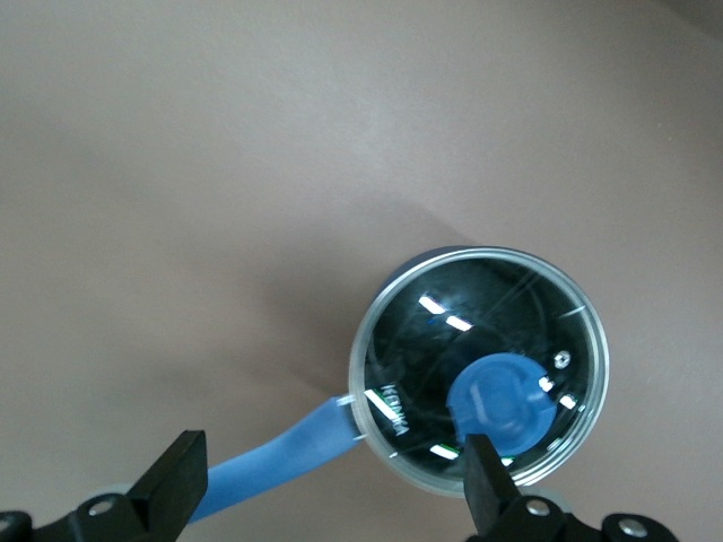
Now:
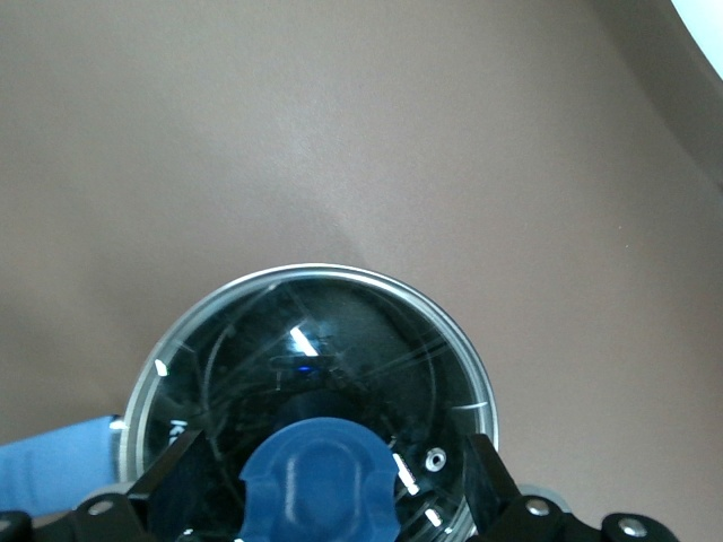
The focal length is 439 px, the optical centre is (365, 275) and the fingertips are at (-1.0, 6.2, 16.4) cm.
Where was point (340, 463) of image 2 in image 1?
[504, 379]
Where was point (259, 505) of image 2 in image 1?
[464, 417]
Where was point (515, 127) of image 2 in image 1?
[542, 76]
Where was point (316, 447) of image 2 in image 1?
[486, 374]
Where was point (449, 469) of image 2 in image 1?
[573, 363]
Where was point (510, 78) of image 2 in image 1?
[525, 37]
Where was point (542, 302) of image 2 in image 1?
[609, 212]
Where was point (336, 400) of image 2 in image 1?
[479, 340]
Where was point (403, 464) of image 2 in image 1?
[543, 369]
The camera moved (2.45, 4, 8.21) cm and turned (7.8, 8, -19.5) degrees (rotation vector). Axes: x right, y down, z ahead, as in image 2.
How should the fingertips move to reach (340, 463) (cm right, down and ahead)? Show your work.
Same point in image 1: (504, 379)
Lens distortion: small
Corrected for the turn = (504, 379) rotated by (-7.8, -8, 19.5) degrees = (392, 471)
Parallax in x = 392 − 340 = 52 px
Pixels from centre = 392 − 365 = 27 px
Depth = (focal length × move right − pixels from centre × move ahead) / parallax = (439 × 2.45 − 27 × 8.21) / 52 = (1075.55 − 221.67) / 52 = 853.88 / 52 = 16.4 cm
Right of the camera = (x − centre x) × depth / focal length = (340 − 365) × 16.4 / 439 = -0.9 cm
Down from the camera = (y − centre y) × depth / focal length = (463 − 275) × 16.4 / 439 = 7.0 cm
From the fingertips = (right, down, depth) − fingertips = (-0.9, 7.0, 16.4) − (-1.0, 6.2, 16.4) = (0.1, 0.8, 0.0) cm
If I closed now, would that point be between the fingertips? yes
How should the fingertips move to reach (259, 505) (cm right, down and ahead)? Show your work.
Same point in image 1: (464, 417)
Lens distortion: small
Corrected for the turn = (464, 417) rotated by (-7.8, -8, 19.5) degrees = (341, 499)
Parallax in x = 341 − 259 = 82 px
Pixels from centre = 341 − 365 = -24 px
Depth = (focal length × move right − pixels from centre × move ahead) / parallax = (439 × 2.45 − (-24) × 8.21) / 82 = (1075.55 − (-197.04)) / 82 = 1272.59 / 82 = 15.5 cm
Right of the camera = (x − centre x) × depth / focal length = (259 − 365) × 15.5 / 439 = -3.7 cm
Down from the camera = (y − centre y) × depth / focal length = (505 − 275) × 15.5 / 439 = 8.1 cm
From the fingertips = (right, down, depth) − fingertips = (-3.7, 8.1, 15.5) − (-1.0, 6.2, 16.4) = (-2.7, 1.9, -0.9) cm
If I closed now, would that point be between the fingertips? no
